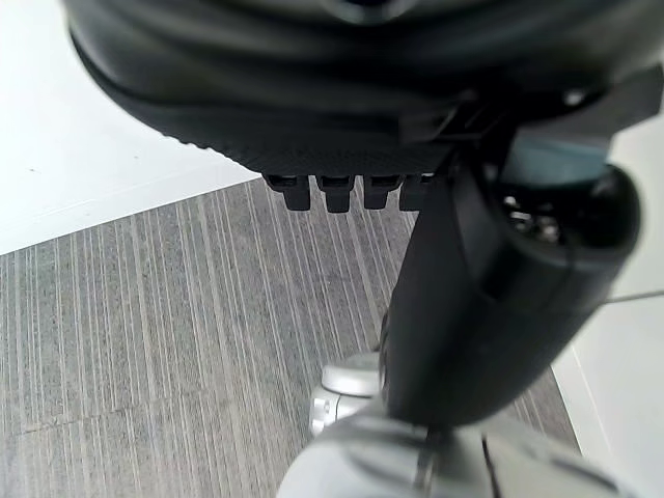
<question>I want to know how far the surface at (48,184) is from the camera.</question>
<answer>Approx. 57.0 cm.</answer>
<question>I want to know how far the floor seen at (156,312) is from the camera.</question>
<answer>Approx. 64.3 cm.</answer>
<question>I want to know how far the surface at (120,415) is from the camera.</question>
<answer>Approx. 61.2 cm.</answer>
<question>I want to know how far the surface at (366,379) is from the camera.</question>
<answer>Approx. 29.7 cm.</answer>
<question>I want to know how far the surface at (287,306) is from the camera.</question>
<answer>Approx. 61.8 cm.</answer>
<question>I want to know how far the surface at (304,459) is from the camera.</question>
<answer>Approx. 10.0 cm.</answer>
